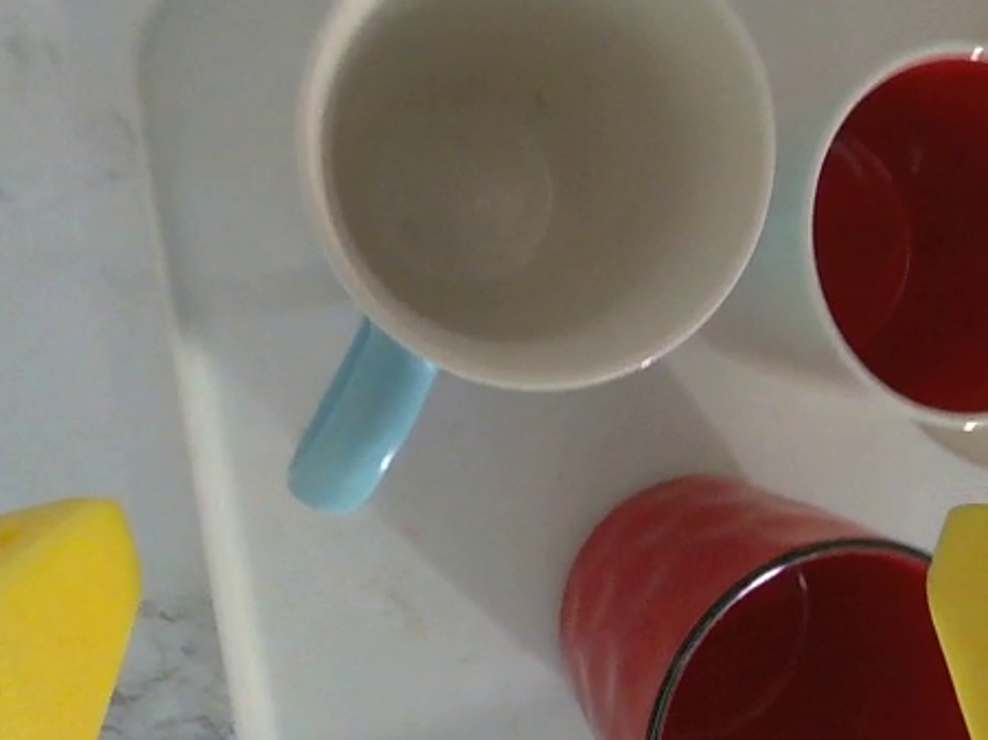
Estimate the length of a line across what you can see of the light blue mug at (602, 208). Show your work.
Actual span ≈ 7.9 cm
Opposite edges: (306, 203), (766, 212)
Apparent span = √((766 − 306)² + (212 − 203)²) = 460 px
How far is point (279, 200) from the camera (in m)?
0.233
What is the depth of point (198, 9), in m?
0.228
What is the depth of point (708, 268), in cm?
15.4
